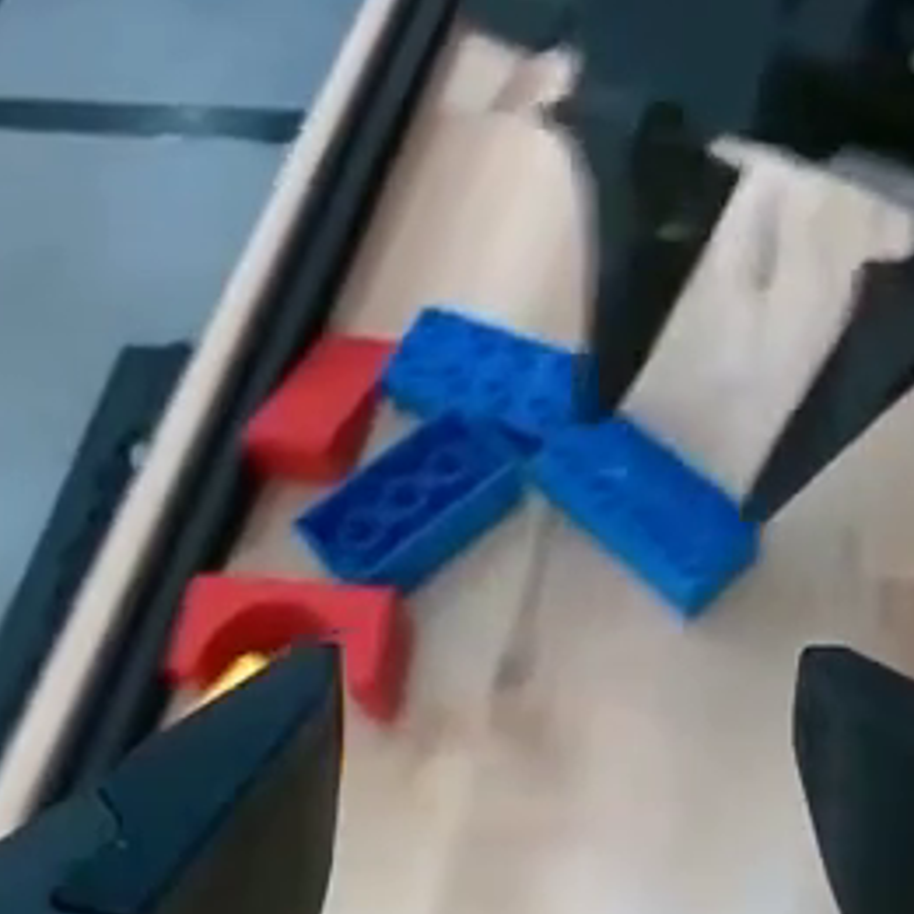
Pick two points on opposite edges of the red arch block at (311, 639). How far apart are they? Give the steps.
True size ≈ 6.6 cm
Endpoints: (181, 614), (408, 659)
Size in the image = sqrt((408 - 181)^2 + (659 - 614)^2) = 231 px
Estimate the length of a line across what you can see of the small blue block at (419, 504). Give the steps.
True size ≈ 3.7 cm
Endpoints: (382, 456), (455, 551)
Size in the image = sqrt((455 - 382)^2 + (551 - 456)^2) = 120 px
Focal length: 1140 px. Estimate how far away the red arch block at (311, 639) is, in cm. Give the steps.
Distance = focal length * true size / size in the image = 1140 * 6.6 / 231 = 32.6 cm
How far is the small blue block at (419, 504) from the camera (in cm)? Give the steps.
Distance = focal length * true size / size in the image = 1140 * 3.7 / 120 = 35.1 cm
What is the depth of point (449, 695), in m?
0.33
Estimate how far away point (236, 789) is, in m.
0.07
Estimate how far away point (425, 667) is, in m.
0.33
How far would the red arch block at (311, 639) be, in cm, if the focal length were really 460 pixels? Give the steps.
Distance = focal length * true size / size in the image = 460 * 6.6 / 231 = 13.1 cm
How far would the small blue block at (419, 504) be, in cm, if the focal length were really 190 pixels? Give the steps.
Distance = focal length * true size / size in the image = 190 * 3.7 / 120 = 5.9 cm
